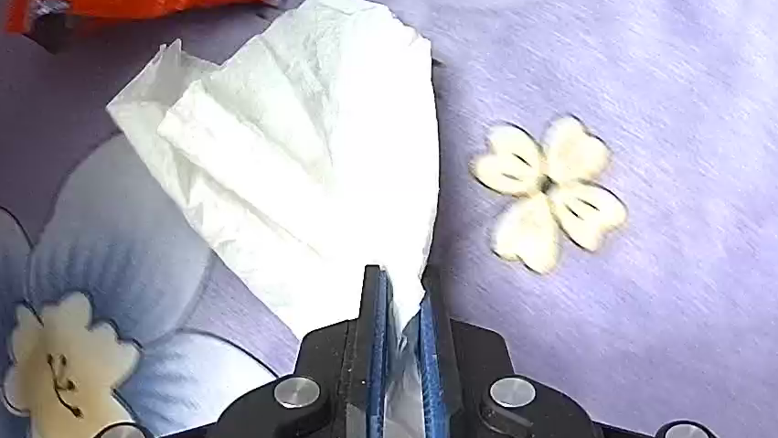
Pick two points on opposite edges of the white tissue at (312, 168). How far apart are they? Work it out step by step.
Real size ≈ 7.6 cm
Opposite edges: (216, 251), (430, 68)
Apparent size = √((430 - 216)² + (251 - 68)²) = 282 px
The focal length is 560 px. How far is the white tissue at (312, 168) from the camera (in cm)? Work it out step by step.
Distance = focal length × real size / apparent size = 560 × 7.6 / 282 = 15.1 cm
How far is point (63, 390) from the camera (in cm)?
14.7
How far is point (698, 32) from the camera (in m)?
0.15
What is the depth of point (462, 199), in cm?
14.9
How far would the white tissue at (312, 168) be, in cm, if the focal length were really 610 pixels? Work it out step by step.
Distance = focal length × real size / apparent size = 610 × 7.6 / 282 = 16.4 cm
